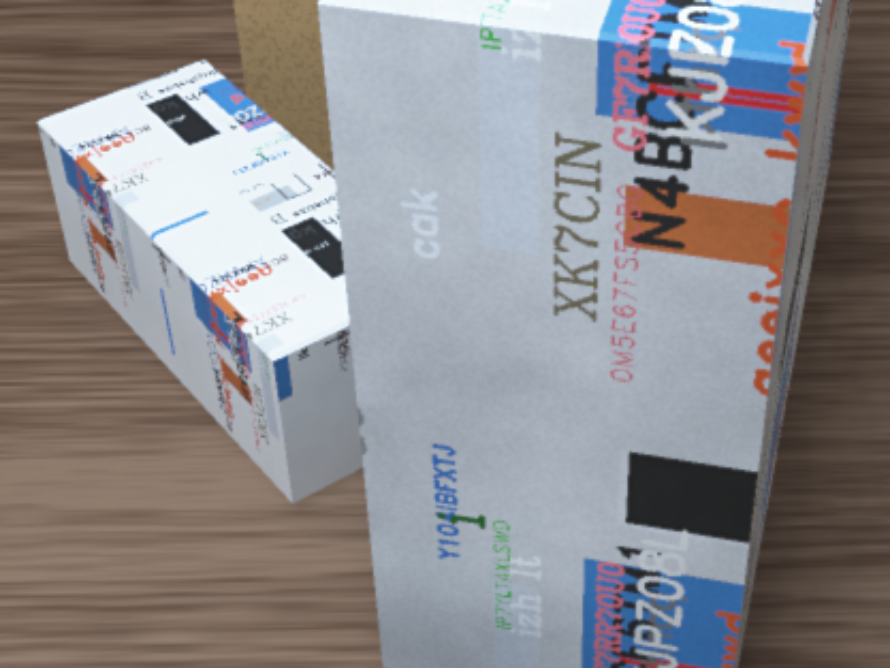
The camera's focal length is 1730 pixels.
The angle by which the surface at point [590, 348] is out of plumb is 0 degrees.
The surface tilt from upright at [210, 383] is 0 degrees.
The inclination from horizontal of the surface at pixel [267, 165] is 0 degrees.
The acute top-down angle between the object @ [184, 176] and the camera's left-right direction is 55 degrees.
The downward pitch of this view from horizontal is 41 degrees.
